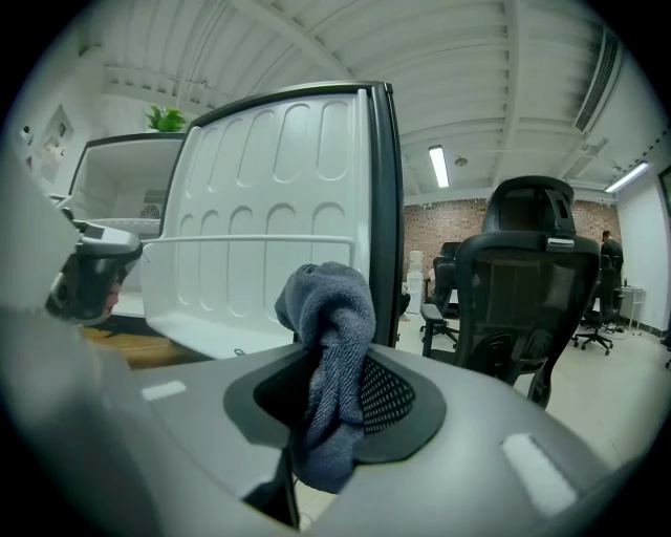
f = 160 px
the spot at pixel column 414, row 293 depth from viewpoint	293.5 centimeters
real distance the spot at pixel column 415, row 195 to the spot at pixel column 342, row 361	410.4 centimeters
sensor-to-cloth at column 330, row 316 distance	8.1 centimeters
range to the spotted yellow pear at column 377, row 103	Not in this picture
